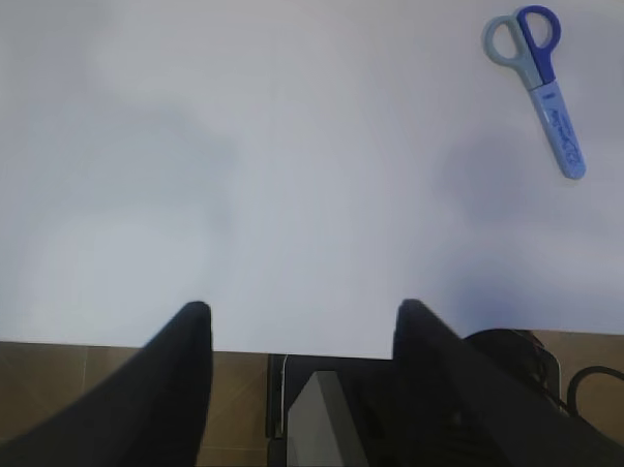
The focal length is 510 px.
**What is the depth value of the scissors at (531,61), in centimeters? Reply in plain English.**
I'd estimate 35.1 cm.

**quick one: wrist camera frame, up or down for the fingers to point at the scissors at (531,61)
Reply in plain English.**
Up from the camera's view.

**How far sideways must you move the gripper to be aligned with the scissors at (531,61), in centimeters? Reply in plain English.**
It's 15.9 cm right.

